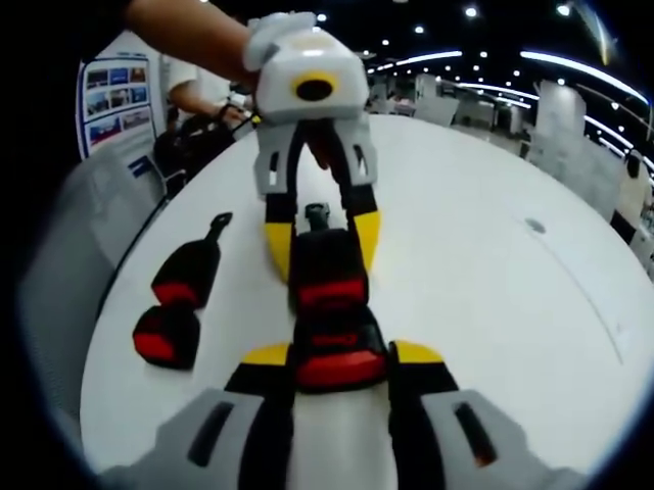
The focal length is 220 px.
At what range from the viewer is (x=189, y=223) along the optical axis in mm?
261

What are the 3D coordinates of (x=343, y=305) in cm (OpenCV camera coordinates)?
(0.5, 3.3, 12.7)

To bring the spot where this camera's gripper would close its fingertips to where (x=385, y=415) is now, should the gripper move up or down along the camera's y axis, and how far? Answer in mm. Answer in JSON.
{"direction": "down", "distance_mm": 29}

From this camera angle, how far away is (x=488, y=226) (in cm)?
22.0

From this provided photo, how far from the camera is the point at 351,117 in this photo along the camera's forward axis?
0.136 meters

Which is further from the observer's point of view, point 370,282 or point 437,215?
point 437,215

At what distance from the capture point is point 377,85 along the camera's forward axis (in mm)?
4656

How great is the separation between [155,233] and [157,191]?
6.041 ft

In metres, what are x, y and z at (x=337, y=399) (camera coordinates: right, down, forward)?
(0.001, 0.084, 0.100)

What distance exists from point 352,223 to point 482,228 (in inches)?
6.93

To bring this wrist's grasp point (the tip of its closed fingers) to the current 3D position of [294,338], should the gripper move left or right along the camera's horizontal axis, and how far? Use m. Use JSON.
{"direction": "left", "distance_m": 0.026}

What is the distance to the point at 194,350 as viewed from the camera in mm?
116

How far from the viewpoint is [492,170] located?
402 mm

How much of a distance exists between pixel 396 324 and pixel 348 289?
43 millimetres

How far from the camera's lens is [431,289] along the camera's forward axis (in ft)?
0.512

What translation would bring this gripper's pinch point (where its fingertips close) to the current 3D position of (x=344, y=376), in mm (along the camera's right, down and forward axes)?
(1, -1, -34)

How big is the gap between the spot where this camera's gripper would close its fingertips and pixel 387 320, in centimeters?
3.8

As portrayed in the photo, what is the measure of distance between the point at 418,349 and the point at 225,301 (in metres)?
0.145

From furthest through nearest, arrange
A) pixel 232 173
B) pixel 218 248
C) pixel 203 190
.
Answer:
pixel 232 173 > pixel 203 190 > pixel 218 248

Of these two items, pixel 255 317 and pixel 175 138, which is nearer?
pixel 255 317

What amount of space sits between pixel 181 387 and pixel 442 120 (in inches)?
62.25

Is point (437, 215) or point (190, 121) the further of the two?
point (190, 121)

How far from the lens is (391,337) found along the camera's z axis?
128 mm

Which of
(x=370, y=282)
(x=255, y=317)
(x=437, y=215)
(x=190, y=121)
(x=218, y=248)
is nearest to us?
(x=255, y=317)

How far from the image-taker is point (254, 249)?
20.4cm

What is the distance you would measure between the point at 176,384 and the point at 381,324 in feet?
0.503

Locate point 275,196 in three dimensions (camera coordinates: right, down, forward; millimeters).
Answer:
(-43, -39, 150)
